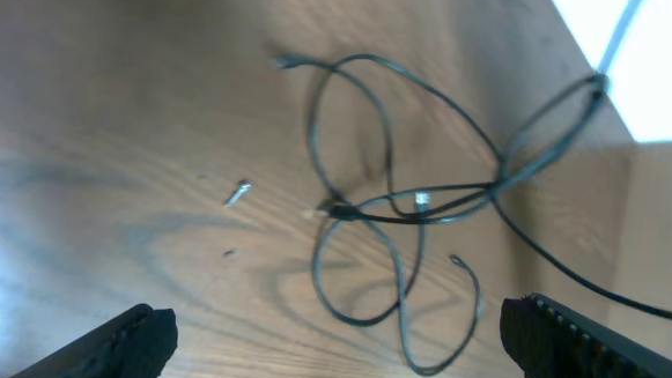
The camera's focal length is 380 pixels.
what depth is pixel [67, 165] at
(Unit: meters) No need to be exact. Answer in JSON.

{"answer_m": 0.23}

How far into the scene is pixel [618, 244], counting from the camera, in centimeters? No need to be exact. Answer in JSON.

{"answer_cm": 90}

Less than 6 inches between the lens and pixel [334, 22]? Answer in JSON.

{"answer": false}

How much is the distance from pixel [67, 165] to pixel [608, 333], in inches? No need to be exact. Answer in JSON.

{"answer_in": 11}

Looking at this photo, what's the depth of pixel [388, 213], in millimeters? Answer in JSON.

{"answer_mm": 406}

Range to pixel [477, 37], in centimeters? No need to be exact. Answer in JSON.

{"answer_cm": 50}

